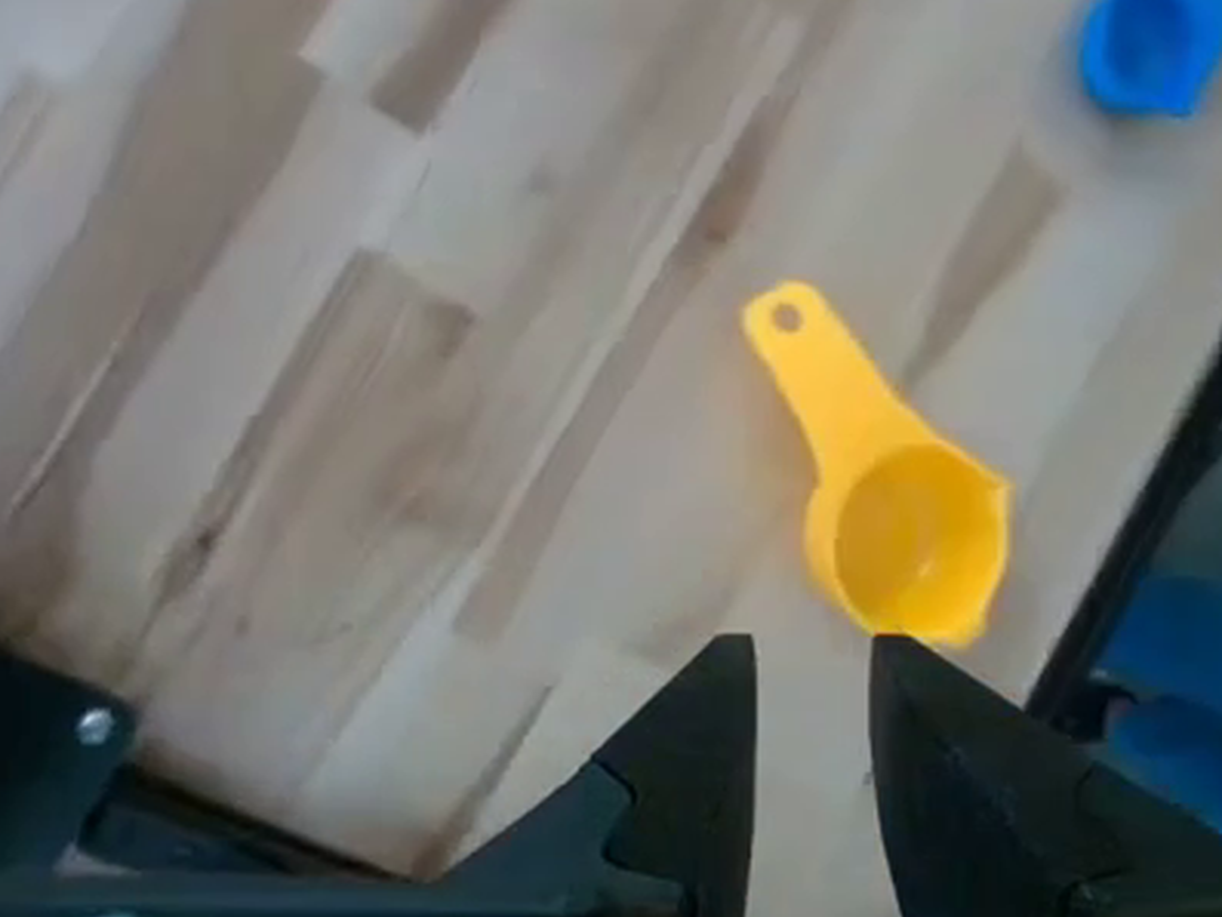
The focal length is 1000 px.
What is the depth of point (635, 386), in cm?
35.6
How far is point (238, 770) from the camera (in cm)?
32.7
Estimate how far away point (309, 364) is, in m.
0.32
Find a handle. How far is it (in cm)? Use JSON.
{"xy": [854, 420], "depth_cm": 34.3}
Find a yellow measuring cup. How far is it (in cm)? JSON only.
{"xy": [906, 503], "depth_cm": 38.2}
